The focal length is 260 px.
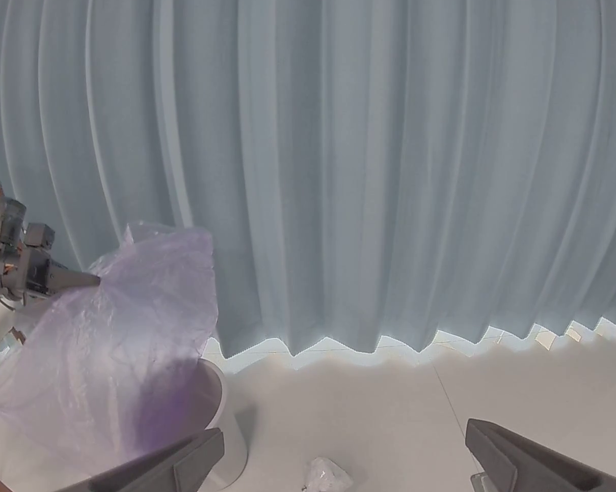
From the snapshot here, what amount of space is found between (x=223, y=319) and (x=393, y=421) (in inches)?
20.62

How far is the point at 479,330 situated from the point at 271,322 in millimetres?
659

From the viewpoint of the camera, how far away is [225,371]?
741 millimetres

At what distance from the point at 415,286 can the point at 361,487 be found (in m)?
0.511

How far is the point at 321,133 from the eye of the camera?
587mm

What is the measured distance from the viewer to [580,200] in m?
0.489

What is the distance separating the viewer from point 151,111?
591 millimetres

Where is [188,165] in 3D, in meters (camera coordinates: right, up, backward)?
(-0.260, 0.180, -0.561)

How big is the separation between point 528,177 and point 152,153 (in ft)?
2.992

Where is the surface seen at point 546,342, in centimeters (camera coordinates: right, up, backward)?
(85.9, -30.7, -66.5)

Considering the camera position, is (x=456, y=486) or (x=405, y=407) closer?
(x=456, y=486)

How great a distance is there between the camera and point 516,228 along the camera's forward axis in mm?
553

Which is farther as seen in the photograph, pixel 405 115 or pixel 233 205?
pixel 233 205

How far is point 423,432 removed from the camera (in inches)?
18.94

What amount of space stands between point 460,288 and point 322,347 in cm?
46.6

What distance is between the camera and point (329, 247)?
2.239ft

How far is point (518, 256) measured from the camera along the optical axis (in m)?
0.601

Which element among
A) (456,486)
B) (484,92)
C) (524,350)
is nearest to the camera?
(456,486)

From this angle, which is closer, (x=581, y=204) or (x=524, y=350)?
(x=581, y=204)

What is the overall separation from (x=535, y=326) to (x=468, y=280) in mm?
410

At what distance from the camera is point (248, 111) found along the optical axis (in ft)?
1.913

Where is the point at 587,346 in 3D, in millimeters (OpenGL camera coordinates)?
(1045, -321, -598)

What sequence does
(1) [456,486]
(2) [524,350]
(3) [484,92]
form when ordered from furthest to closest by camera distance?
(2) [524,350] → (3) [484,92] → (1) [456,486]
